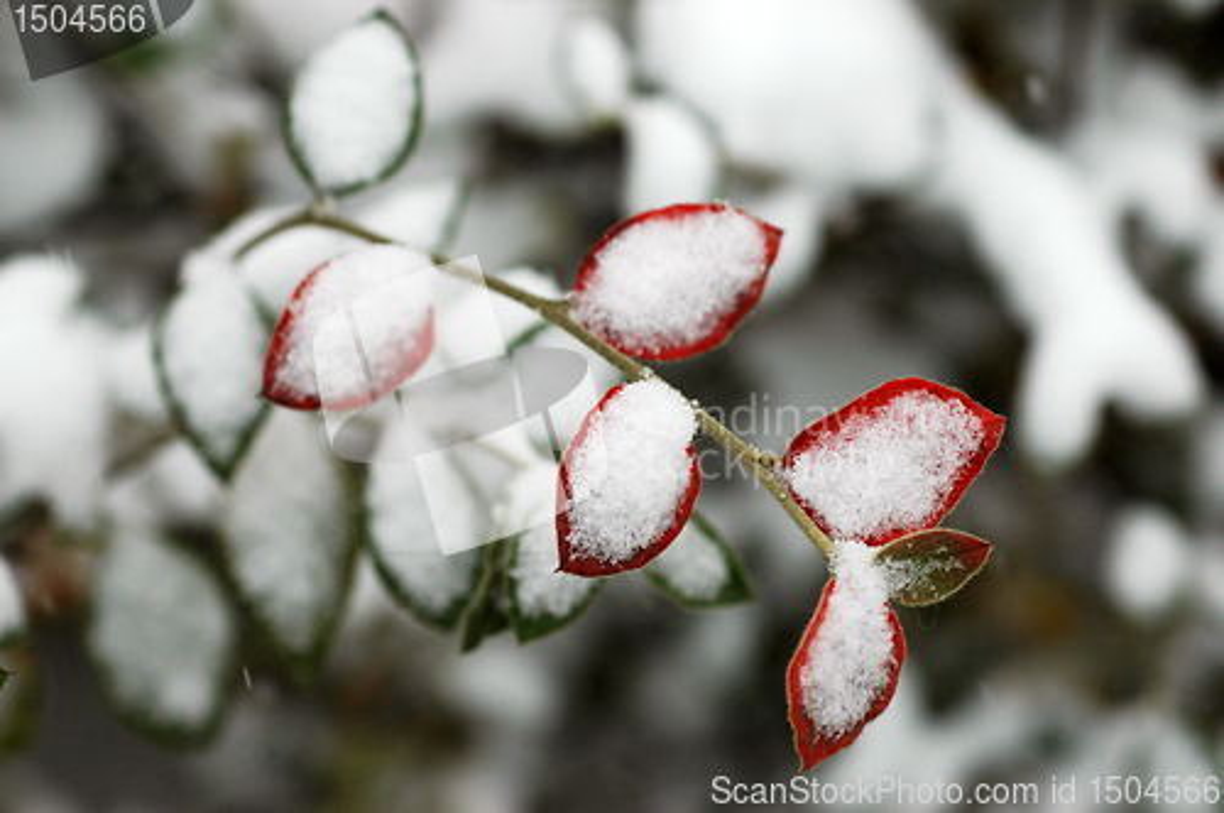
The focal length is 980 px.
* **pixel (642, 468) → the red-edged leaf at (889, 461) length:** 0.034 m
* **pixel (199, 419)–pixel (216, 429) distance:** 0.004 m
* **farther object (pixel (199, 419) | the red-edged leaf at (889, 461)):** pixel (199, 419)
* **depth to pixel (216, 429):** 0.191 m
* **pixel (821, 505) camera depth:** 0.134 m
